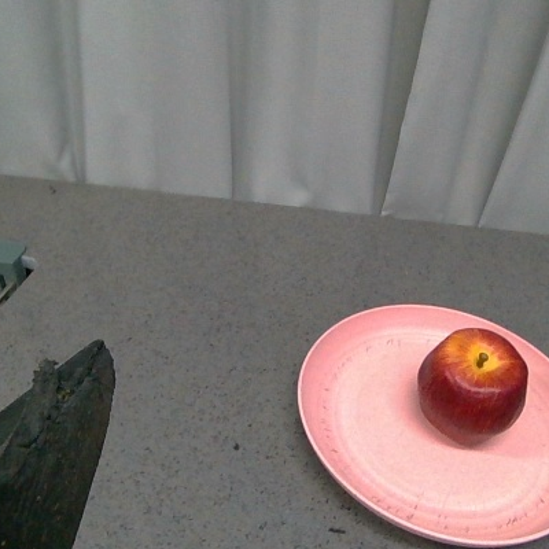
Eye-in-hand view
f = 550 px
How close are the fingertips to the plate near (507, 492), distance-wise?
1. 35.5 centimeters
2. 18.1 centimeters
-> 1
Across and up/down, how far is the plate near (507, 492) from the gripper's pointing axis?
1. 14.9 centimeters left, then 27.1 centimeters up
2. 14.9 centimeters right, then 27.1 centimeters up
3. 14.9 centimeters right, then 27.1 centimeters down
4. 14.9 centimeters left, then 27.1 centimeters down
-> 3
